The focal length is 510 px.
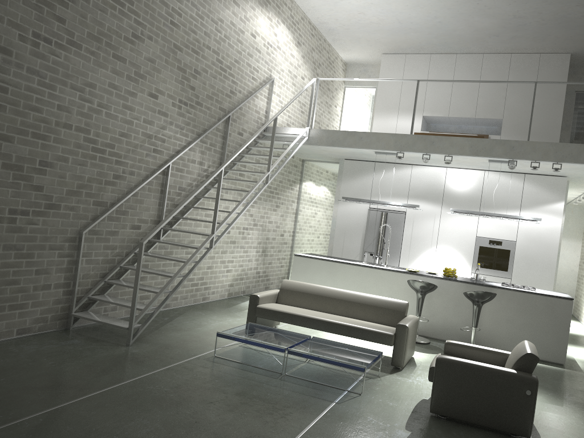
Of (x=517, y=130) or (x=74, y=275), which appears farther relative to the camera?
(x=517, y=130)

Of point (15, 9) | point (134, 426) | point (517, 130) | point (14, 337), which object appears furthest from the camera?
point (517, 130)

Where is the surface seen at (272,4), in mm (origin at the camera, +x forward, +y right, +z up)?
(9454, -357, 4003)

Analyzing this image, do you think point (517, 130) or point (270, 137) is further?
point (517, 130)

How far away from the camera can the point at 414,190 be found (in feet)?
33.1

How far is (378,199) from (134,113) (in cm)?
557

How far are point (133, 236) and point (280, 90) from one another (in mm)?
4895

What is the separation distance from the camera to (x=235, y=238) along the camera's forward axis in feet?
30.2

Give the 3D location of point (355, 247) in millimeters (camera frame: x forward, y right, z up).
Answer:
(10503, 1321, -586)

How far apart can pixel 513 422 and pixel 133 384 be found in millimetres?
3231

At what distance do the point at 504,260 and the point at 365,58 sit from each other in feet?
21.5

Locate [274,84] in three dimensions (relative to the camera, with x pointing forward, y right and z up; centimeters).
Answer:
(992, -34, 265)

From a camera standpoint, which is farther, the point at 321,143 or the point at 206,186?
the point at 321,143

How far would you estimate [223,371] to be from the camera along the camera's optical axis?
4.99 metres

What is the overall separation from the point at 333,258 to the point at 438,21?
544cm

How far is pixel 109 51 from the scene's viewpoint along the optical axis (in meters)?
5.87

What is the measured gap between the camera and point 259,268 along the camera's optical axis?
1029 cm

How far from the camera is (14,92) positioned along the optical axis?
483 cm

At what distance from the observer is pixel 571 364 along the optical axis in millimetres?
7479

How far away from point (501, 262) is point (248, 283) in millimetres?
4804

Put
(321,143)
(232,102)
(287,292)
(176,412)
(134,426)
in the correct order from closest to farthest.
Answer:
(134,426), (176,412), (287,292), (232,102), (321,143)

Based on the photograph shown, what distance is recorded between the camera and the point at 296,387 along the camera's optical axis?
481 cm

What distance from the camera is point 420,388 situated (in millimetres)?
5305
